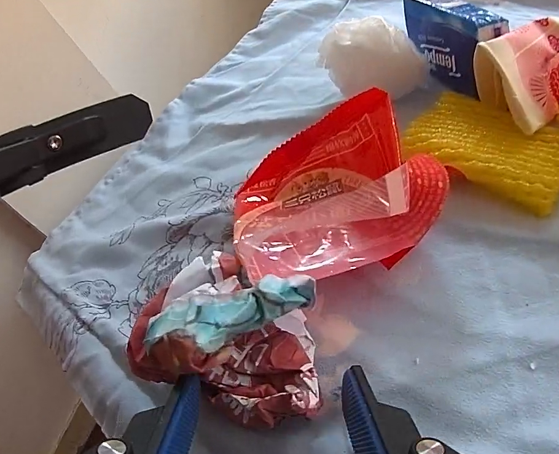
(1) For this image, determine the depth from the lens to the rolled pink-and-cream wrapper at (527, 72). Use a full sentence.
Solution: The camera is separated from the rolled pink-and-cream wrapper at (527, 72) by 14.6 centimeters.
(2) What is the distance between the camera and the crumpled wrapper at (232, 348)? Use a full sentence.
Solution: Looking through the camera, the crumpled wrapper at (232, 348) is about 11.4 centimeters away.
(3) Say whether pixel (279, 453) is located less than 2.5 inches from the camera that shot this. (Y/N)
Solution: N
